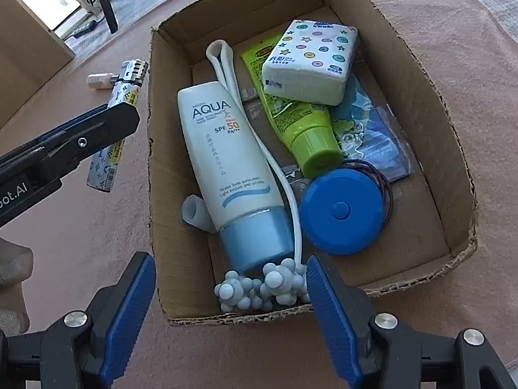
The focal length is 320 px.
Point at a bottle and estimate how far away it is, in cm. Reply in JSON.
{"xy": [234, 178], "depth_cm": 19.3}
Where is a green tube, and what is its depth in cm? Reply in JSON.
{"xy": [303, 125], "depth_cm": 19.0}
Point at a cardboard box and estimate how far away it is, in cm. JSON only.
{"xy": [430, 236], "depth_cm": 15.8}
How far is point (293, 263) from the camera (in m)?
0.154
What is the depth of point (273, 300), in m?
0.159
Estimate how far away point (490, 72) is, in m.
0.171
